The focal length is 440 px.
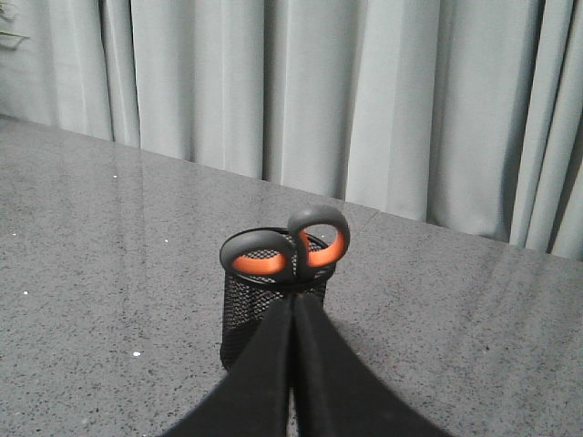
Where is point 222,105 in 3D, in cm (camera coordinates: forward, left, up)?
(76.9, 12.5, 17.9)

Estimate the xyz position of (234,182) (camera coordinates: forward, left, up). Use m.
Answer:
(0.750, 0.102, 0.044)

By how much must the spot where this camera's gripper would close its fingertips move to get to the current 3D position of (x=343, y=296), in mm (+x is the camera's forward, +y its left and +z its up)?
(352, -51, -60)

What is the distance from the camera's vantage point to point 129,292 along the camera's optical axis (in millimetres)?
441

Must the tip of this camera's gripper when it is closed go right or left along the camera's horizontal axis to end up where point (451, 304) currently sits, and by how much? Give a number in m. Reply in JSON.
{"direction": "right", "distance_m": 0.164}

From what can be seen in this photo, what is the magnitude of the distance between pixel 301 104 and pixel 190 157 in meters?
0.271

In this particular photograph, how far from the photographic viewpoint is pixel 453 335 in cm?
42.4

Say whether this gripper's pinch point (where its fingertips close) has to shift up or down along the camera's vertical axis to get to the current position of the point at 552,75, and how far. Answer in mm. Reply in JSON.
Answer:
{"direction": "up", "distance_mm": 192}

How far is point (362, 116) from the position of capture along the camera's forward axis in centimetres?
67.0

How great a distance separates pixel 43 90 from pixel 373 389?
1.065 m

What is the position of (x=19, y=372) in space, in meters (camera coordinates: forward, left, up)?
(0.335, 0.205, -0.122)

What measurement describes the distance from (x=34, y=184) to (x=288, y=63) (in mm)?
422

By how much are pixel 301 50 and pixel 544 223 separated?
1.373 ft

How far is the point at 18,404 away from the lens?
0.309 m

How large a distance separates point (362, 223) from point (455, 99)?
219mm

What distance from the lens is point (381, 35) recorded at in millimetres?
614

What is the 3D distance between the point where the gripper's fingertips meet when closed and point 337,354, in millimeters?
35

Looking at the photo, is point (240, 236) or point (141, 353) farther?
point (141, 353)

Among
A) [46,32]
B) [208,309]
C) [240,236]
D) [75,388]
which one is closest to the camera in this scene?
[240,236]

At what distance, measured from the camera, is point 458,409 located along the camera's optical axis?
34.2cm

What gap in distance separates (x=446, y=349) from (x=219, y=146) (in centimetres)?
54.1

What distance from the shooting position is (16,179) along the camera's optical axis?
2.229 ft

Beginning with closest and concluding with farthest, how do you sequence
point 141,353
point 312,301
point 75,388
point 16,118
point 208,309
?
1. point 312,301
2. point 75,388
3. point 141,353
4. point 208,309
5. point 16,118

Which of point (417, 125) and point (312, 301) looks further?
point (417, 125)

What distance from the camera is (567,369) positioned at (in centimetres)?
39.3

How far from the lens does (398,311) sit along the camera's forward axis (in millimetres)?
451
